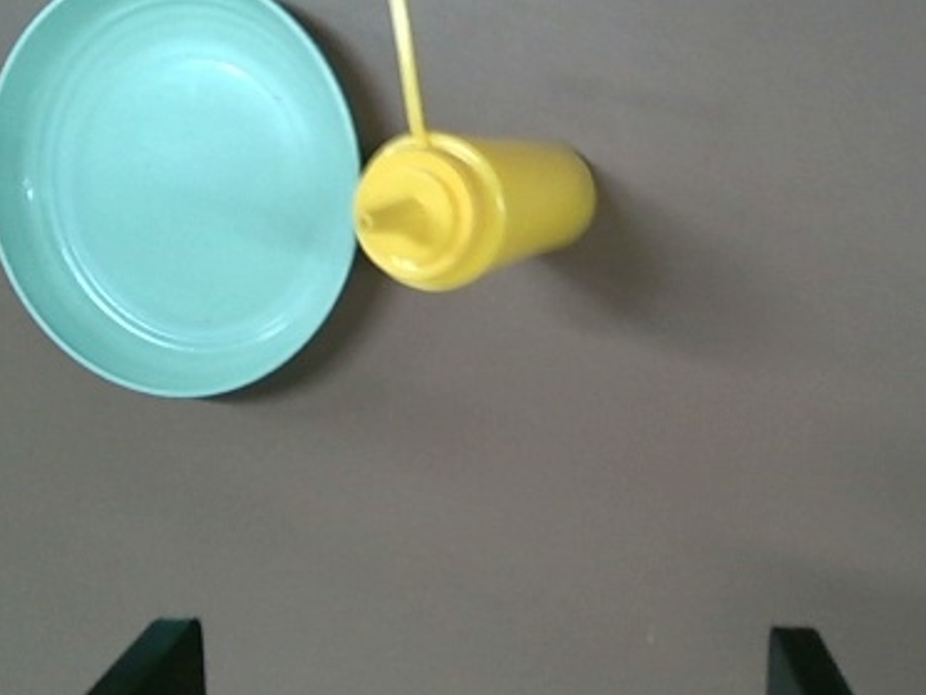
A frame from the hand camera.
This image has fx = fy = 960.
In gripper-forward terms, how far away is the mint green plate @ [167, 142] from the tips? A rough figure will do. 31 cm
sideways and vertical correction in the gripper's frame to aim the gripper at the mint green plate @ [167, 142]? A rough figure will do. left 17 cm, up 10 cm
